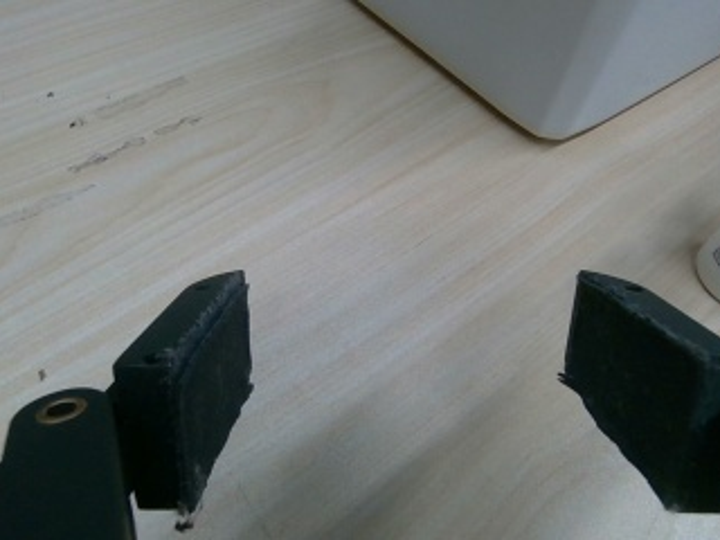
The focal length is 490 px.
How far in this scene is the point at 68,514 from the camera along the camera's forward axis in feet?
0.160

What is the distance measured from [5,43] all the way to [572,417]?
0.279m

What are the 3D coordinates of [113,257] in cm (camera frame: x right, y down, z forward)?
(-8.2, -0.4, 16.3)

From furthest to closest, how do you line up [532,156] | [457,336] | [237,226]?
[532,156]
[237,226]
[457,336]

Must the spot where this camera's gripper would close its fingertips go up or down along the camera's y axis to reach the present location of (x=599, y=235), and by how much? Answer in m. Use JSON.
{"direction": "up", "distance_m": 0.020}

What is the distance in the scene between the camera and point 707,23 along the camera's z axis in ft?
0.606

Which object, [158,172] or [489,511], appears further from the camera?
[158,172]

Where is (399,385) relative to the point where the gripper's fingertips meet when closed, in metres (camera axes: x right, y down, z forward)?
(0.000, 0.026, 0.028)

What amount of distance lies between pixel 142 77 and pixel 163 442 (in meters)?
0.194

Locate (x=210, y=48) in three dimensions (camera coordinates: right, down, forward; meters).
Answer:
(-0.069, -0.103, 0.226)

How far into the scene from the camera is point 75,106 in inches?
7.97

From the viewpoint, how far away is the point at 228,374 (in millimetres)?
86

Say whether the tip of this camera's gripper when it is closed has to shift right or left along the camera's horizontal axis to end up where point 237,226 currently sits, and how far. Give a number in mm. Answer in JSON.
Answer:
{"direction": "left", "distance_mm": 54}

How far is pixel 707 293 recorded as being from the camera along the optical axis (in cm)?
16.2

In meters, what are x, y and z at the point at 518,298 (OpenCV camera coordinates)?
(0.052, 0.009, 0.159)

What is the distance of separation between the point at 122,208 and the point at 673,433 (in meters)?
0.173

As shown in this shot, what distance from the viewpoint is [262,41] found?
23.0 cm

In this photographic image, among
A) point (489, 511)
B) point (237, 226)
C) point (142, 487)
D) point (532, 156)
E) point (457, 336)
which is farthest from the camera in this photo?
point (532, 156)

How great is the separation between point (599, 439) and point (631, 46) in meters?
0.125

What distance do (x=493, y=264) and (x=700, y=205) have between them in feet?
0.292

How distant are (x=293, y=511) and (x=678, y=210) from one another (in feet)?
0.560

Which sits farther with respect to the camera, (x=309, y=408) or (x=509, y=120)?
(x=509, y=120)

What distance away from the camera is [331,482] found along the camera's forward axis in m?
0.127

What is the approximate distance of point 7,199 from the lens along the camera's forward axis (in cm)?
17.5

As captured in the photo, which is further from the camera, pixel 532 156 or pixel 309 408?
pixel 532 156

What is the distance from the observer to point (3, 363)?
0.467 ft

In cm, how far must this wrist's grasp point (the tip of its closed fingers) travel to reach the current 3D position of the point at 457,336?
4.4
